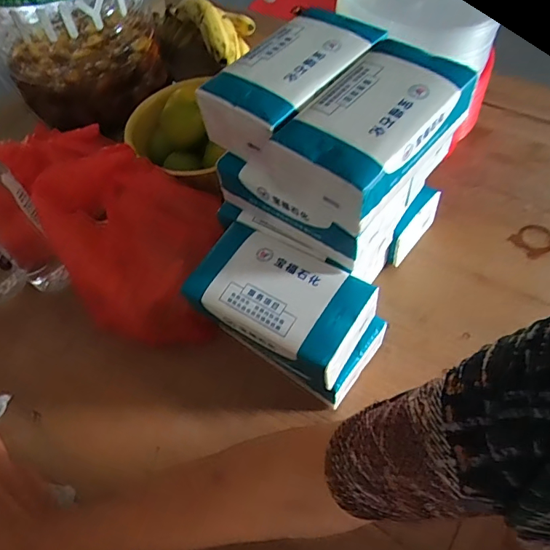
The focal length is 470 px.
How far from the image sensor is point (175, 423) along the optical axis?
1.553ft

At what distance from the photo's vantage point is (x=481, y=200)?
0.605m

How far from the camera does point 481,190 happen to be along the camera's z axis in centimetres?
61.3

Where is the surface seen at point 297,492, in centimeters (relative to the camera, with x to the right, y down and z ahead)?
(1.5, 14.4, 31.3)

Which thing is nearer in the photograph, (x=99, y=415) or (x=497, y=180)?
(x=99, y=415)

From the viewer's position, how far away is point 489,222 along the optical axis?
0.589 m

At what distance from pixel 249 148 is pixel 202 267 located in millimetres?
117

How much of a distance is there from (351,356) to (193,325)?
0.535 feet

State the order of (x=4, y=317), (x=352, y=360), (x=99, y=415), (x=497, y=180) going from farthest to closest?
(x=497, y=180), (x=4, y=317), (x=99, y=415), (x=352, y=360)

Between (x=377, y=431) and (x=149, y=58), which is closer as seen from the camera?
(x=377, y=431)

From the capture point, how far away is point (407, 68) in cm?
37.9

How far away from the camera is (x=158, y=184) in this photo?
503mm

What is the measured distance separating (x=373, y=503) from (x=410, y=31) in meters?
0.438

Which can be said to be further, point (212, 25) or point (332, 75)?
point (212, 25)

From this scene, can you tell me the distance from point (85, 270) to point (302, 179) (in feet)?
0.816

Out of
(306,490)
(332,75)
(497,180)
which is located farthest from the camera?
(497,180)

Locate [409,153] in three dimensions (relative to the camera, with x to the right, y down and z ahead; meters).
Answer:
(0.101, -0.092, 0.354)

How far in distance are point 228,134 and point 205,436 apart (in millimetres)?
290

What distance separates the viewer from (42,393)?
0.505 metres

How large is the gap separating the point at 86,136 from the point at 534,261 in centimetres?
56.8

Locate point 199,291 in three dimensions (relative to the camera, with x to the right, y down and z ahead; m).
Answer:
(-0.069, 0.015, 0.432)

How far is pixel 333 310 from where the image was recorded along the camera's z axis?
400 millimetres

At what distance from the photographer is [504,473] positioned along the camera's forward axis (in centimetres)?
22.1
